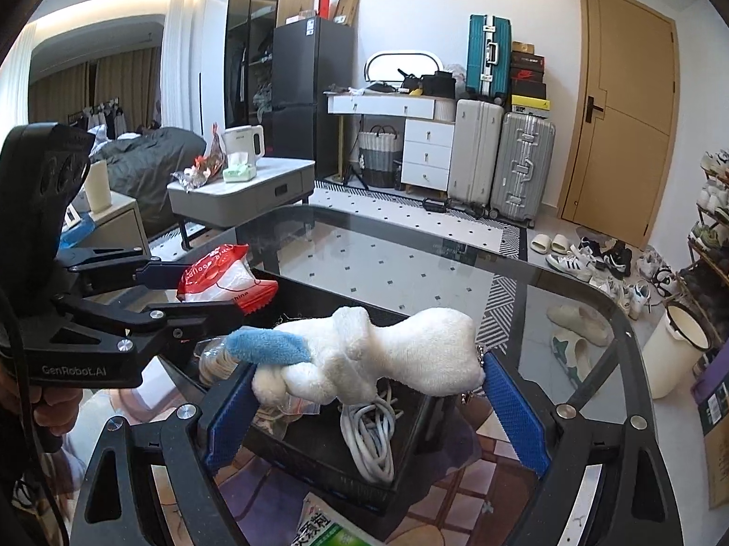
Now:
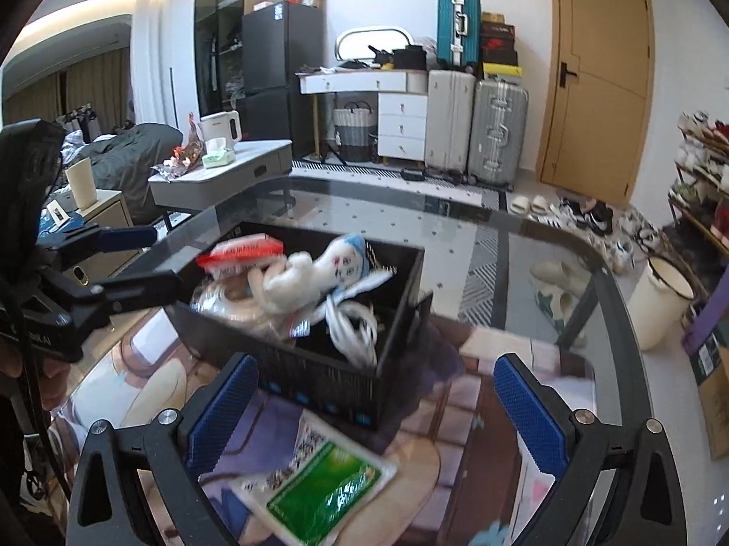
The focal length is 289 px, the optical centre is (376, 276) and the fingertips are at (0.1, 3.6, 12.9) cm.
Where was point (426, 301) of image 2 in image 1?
[446, 398]
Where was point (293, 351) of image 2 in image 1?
[303, 452]
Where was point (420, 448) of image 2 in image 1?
[425, 534]
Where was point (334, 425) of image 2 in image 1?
[339, 510]
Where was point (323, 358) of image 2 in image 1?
[335, 465]
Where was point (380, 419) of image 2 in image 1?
[388, 508]
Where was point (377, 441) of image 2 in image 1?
[383, 524]
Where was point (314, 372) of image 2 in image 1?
[324, 472]
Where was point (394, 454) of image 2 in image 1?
[398, 539]
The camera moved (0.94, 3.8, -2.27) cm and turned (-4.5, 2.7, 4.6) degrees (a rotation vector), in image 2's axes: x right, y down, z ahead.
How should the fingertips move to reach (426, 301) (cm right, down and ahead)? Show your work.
Same point in image 1: (446, 398)
Lens distortion: too large to triangulate
Depth ≈ 18.8 cm
Right of the camera = (x - centre x) * depth / focal length = (426 - 376) * 18.8 / 289 = 3.3 cm
Down from the camera = (y - centre y) * depth / focal length = (301 - 276) * 18.8 / 289 = 1.6 cm
From the fingertips = (right, down, depth) - fingertips = (3.3, 1.6, 18.8) - (0.1, 3.6, 12.9) = (3.2, -2.0, 5.9) cm
Between the fingers? no
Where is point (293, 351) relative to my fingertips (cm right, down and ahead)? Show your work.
Same point in image 1: (303, 452)
Lens distortion: too large to triangulate
Depth ≈ 13.9 cm
Right of the camera ≈ -4.2 cm
Down from the camera ≈ 3.8 cm
From the fingertips = (right, down, depth) - fingertips = (-4.2, 3.8, 13.9) - (0.1, 3.6, 12.9) = (-4.3, 0.2, 1.0) cm
Between the fingers? maybe
